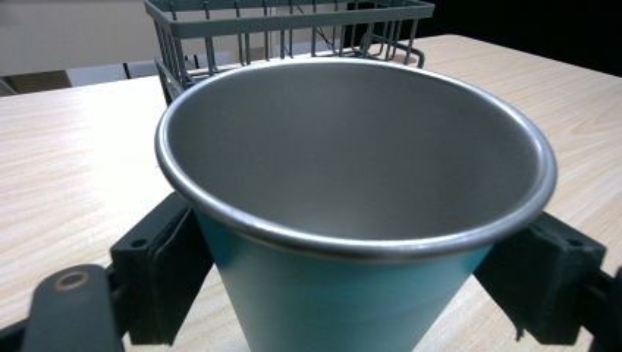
Query: Work out how far the point at x=581, y=167 is from the camera's viewpoint. Answer in inches. Round it. Number only.
Result: 11
Query: How much extra distance from the camera does the point at x=100, y=182 have compared with the point at x=434, y=141 (inches)? Round it. Number only.
Result: 5
Query: Along the viewing direction, how far away is the point at x=355, y=55 (inches)? Round it. Number only.
Result: 14
Query: Depth estimate for the point at x=181, y=305, please. Answer in inches. Round it. Number only.
Result: 3
Query: Tell me the distance between the point at x=355, y=55 and the point at x=181, y=305. Answer in inches. Round it. Number only.
Result: 14
Query: Determine the distance from the point at x=434, y=141 to the point at x=581, y=167. Answer in inches. Round it. Number only.
Result: 11
